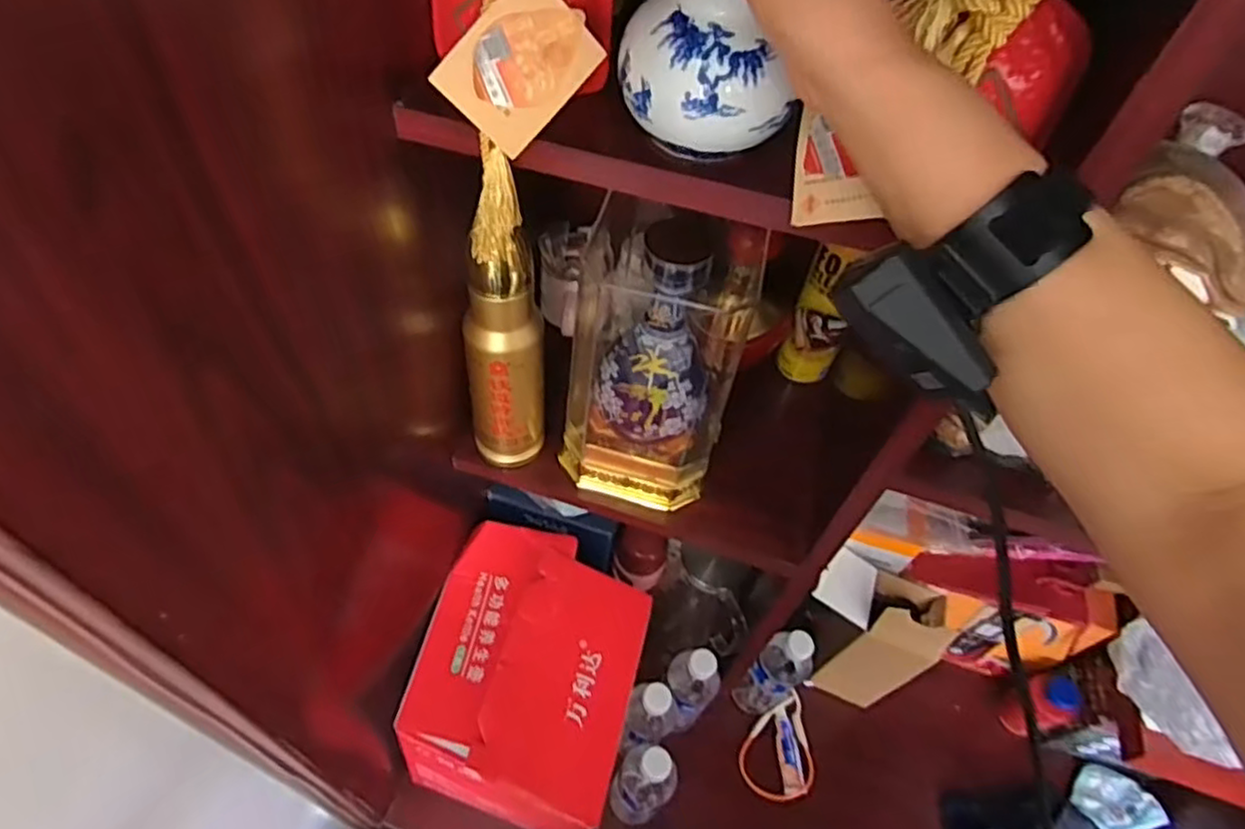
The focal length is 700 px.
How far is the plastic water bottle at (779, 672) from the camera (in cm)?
91.9
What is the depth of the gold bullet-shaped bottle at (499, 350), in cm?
65.0
